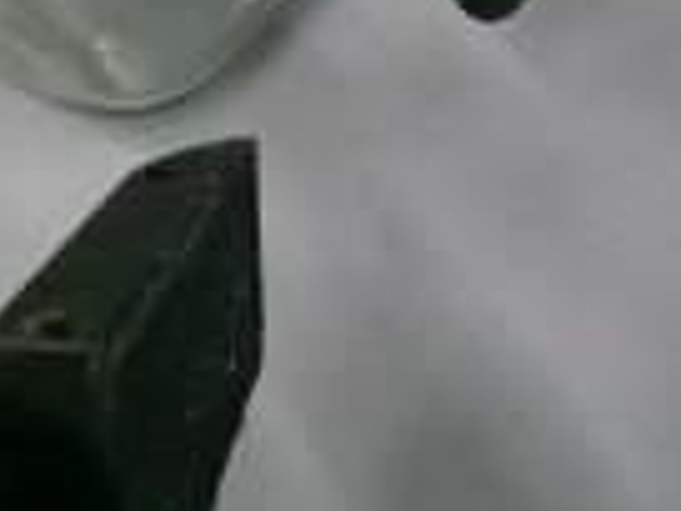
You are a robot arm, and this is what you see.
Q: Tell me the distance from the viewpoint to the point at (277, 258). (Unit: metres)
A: The depth is 0.134 metres.
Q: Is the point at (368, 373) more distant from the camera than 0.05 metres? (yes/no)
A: yes
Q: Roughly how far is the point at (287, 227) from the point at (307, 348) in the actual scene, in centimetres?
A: Roughly 1.6 centimetres in a straight line.
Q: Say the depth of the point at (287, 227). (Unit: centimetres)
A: Somewhere near 13.5 centimetres.
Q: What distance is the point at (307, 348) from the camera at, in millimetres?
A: 128 millimetres or so.
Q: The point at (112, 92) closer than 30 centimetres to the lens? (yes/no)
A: yes
